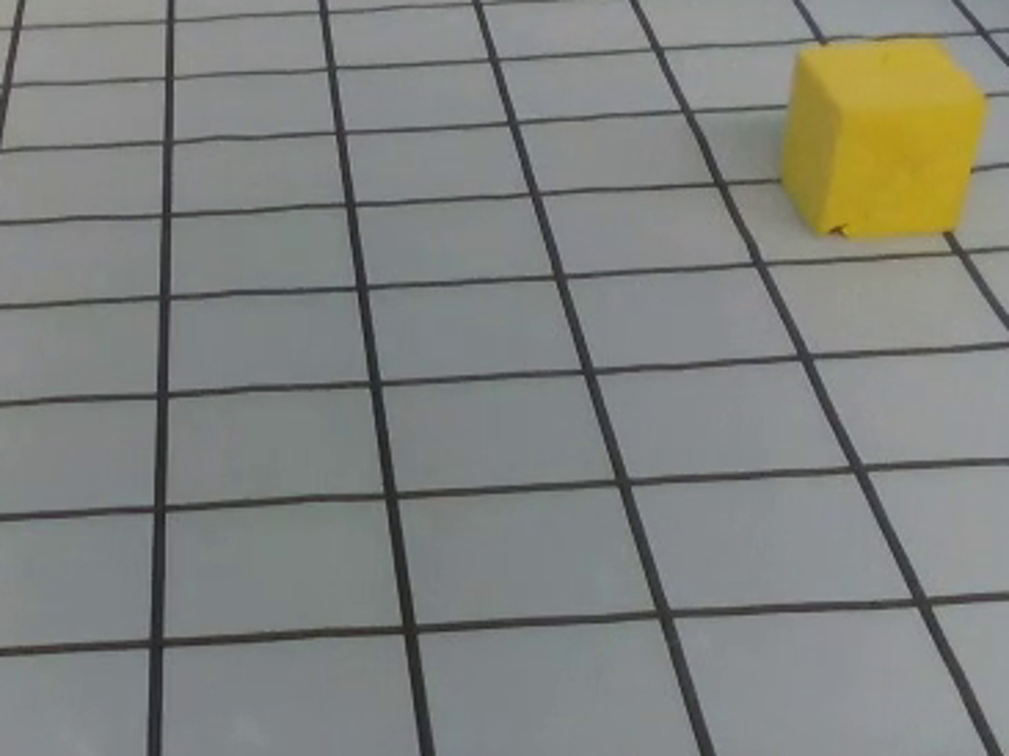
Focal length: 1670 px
required jaw opening for the yellow cube (m): 0.051
depth to the yellow cube (m): 0.434
